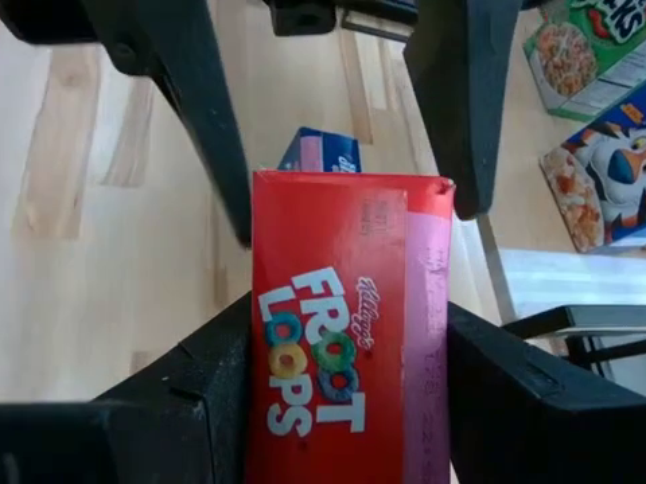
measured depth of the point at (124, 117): 368mm
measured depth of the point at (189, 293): 329mm
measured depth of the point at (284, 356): 80mm
